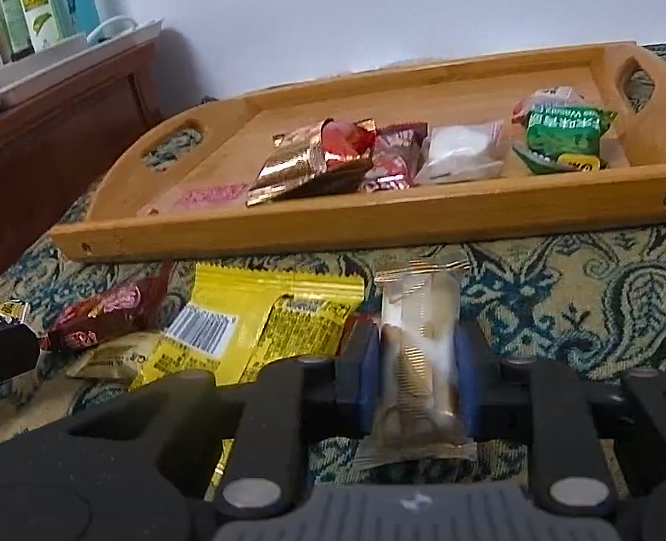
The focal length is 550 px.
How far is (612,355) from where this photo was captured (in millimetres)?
166

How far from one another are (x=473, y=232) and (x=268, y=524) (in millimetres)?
200

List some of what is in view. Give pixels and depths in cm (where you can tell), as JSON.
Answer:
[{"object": "dark red packet", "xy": [109, 313], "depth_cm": 23.1}, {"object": "clear wrapped biscuit packet", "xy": [422, 357]}, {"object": "yellow packet", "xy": [265, 319], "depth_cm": 20.1}, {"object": "wooden tray", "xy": [395, 222], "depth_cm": 24.6}, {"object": "red-gold packet", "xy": [319, 154], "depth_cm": 26.9}]

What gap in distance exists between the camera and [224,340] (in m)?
0.20

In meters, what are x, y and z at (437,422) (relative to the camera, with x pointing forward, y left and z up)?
(0.118, -0.022, -0.034)

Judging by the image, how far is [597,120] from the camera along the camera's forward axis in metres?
0.23

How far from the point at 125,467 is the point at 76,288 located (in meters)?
0.29

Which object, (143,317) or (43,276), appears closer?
(143,317)

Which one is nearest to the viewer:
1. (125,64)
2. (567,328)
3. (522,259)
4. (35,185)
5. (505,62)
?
(567,328)

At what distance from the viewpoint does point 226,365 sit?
0.19m

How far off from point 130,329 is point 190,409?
0.515 ft

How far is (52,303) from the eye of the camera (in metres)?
0.32

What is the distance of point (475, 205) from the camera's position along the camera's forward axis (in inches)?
9.02

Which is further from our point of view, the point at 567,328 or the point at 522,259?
the point at 522,259

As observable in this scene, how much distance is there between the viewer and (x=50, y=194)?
1.704 ft

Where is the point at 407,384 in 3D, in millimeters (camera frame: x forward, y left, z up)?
(125, -16, -26)

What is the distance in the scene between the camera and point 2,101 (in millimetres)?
483

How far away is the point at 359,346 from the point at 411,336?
0.079 ft
